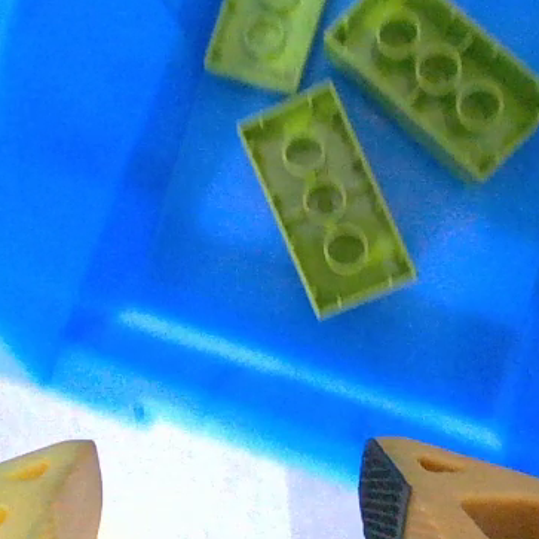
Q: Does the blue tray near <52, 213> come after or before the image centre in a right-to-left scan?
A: after
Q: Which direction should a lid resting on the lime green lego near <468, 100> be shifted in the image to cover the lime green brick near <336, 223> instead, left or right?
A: left
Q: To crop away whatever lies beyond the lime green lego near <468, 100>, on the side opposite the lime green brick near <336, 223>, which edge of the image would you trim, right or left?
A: right
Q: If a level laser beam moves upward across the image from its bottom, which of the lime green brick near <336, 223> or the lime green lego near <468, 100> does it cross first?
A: the lime green brick
